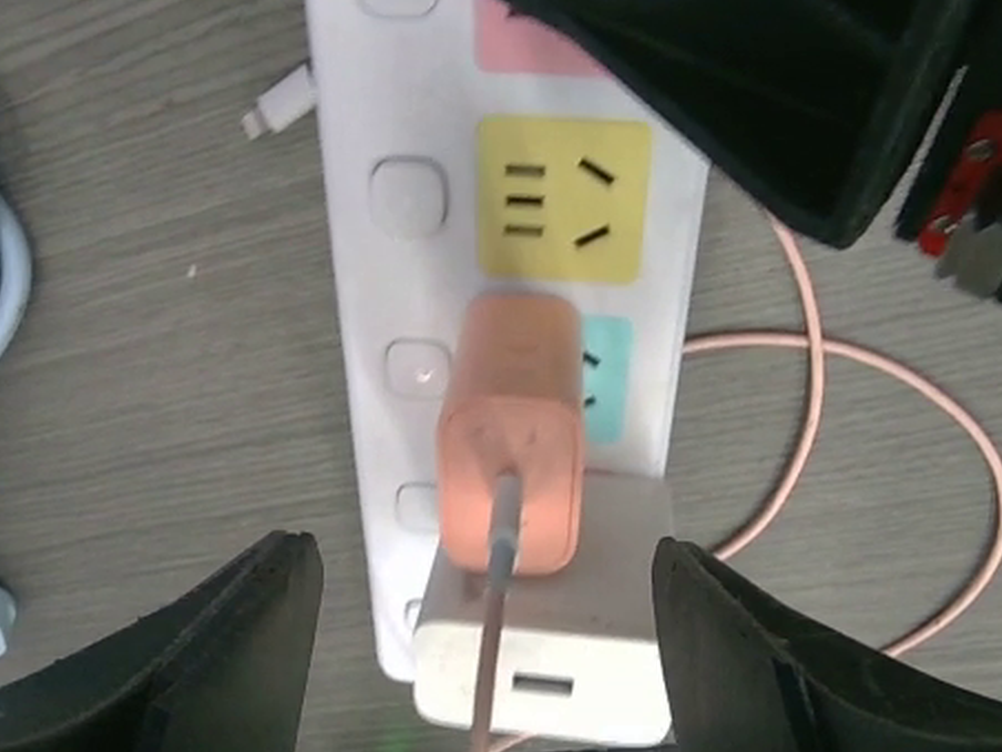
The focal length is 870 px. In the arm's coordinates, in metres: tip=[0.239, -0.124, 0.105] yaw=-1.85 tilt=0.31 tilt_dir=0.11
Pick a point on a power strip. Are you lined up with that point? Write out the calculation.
Power strip: pixel (373, 200)
Spot straight below the gripper: (486, 536)
Offset right in the picture ~ -0.030 m
Offset up in the picture ~ 0.040 m
Picture right, in the arm's axes = (cos(yaw), sin(yaw)) = (cos(-1.85), sin(-1.85)) = (-0.276, -0.961)
Picture up, in the arm's axes = (-sin(yaw), cos(yaw)) = (0.961, -0.276)
Move = offset right * picture right + offset up * picture up = -0.030 * (-0.276, -0.961) + 0.040 * (0.961, -0.276) = (0.047, 0.018) m
Target = tip + move = (0.239, -0.124) + (0.047, 0.018) = (0.286, -0.106) m
Distance to move = sqrt(0.047**2 + 0.018**2) = 0.050 m
Lined up (within 0.02 m)? 0.050 >= 0.02, so no
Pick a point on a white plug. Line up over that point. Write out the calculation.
White plug: pixel (535, 628)
Spot straight below the gripper: (486, 536)
Offset right in the picture ~ 0.009 m
Offset up in the picture ~ -0.025 m
Picture right, in the arm's axes = (cos(yaw), sin(yaw)) = (cos(-1.85), sin(-1.85)) = (-0.276, -0.961)
Picture up, in the arm's axes = (-sin(yaw), cos(yaw)) = (0.961, -0.276)
Move = offset right * picture right + offset up * picture up = 0.009 * (-0.276, -0.961) + (-0.025) * (0.961, -0.276) = (-0.027, -0.002) m
Target = tip + move = (0.239, -0.124) + (-0.027, -0.002) = (0.212, -0.126) m
Distance to move = sqrt((-0.027)**2 + (-0.002)**2) = 0.027 m
Lined up before moving (within 0.02 m)? 0.027 >= 0.02, so no
